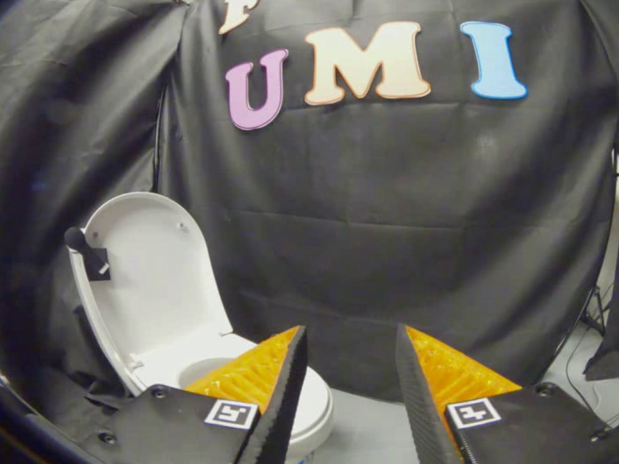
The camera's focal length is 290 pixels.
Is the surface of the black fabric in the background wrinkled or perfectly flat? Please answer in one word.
Wrinkled

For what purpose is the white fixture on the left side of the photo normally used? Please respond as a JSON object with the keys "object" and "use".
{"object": "toilet", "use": "disposing of human bodily waste"}

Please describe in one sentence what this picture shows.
Two black and orange gripper fingers extend towards a white toilet with its lid raised, in front of a black fabric backdrop decorated with colourful letters.

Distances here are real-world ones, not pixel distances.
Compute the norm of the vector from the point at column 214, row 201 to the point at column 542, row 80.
113.7 centimetres

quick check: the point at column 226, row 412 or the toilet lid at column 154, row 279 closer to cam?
The point at column 226, row 412

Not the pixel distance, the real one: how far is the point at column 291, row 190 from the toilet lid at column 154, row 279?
48.3 centimetres

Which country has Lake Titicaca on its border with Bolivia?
Peru

